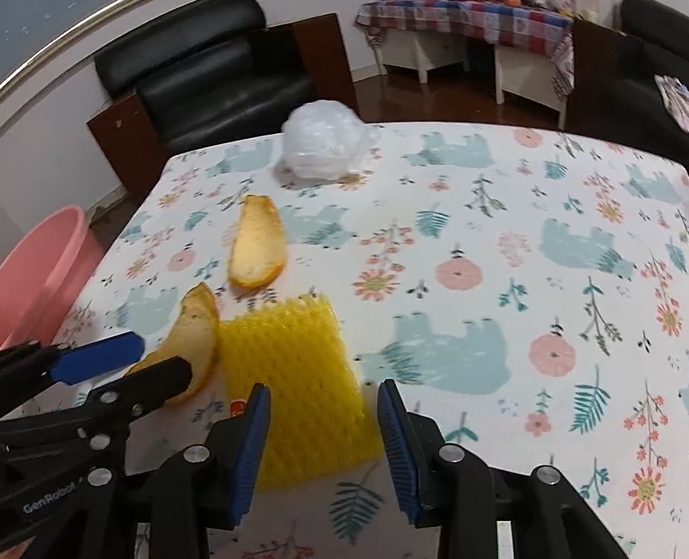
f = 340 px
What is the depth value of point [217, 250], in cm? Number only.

21.3

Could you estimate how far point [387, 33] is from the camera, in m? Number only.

1.621

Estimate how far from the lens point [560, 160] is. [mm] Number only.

204

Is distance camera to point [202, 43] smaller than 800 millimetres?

No.

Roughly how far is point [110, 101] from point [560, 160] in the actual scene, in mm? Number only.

1379

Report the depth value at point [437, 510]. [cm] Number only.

6.0

